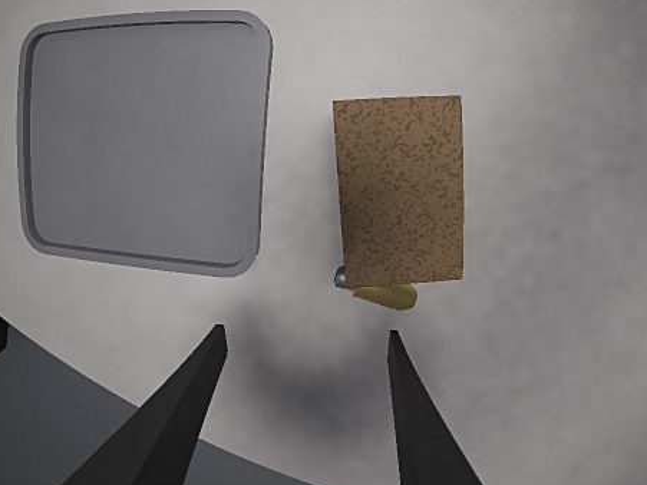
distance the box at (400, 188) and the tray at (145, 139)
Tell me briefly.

As the crow flies, the box at (400, 188) to the tray at (145, 139) is 17.6 cm.

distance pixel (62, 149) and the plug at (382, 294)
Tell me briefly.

As the crow flies, pixel (62, 149) to the plug at (382, 294) is 24.1 cm.

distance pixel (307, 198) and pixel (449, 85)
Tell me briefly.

As the crow flies, pixel (307, 198) to pixel (449, 85) is 11.3 cm.

